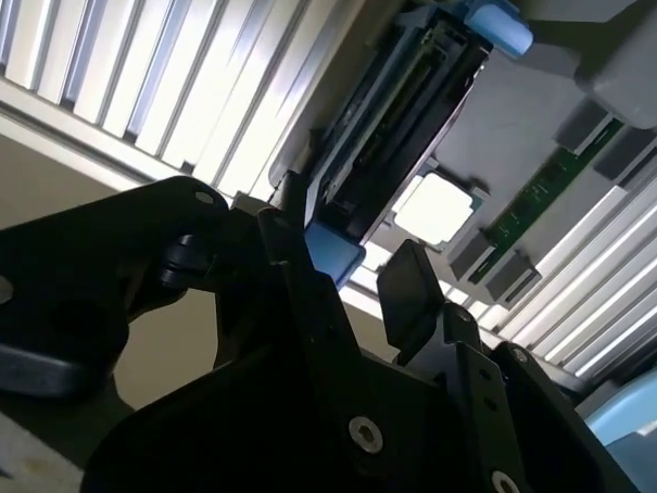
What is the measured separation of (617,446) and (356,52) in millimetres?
404

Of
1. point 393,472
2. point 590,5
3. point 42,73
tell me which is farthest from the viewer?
point 42,73

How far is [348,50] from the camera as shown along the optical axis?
24.2cm

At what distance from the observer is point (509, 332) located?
358 millimetres

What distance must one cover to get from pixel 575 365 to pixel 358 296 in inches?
8.27

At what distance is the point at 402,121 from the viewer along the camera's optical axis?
0.119 metres

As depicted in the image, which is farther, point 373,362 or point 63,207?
point 63,207

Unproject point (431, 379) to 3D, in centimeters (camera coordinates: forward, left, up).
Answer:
(9.8, -2.4, -3.0)

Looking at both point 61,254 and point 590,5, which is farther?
point 590,5

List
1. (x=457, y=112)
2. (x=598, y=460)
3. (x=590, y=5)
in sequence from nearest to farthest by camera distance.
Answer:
(x=598, y=460)
(x=457, y=112)
(x=590, y=5)

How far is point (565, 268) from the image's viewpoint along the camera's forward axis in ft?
1.062

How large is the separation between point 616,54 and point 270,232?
10.8 centimetres

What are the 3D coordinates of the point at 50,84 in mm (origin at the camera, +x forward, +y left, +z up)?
(262, 170, 99)

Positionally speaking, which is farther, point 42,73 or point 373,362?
point 42,73

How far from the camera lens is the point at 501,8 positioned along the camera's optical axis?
9.8 centimetres

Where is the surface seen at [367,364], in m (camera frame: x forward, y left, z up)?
(0.089, -0.008, -0.024)

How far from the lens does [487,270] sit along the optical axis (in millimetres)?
287

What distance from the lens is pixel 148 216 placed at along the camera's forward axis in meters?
0.092

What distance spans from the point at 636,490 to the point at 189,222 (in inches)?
4.18

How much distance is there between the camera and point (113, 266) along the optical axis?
0.077 m

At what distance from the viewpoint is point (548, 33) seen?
15.9 centimetres

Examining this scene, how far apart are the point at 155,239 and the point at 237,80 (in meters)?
0.198

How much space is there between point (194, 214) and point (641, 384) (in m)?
0.390
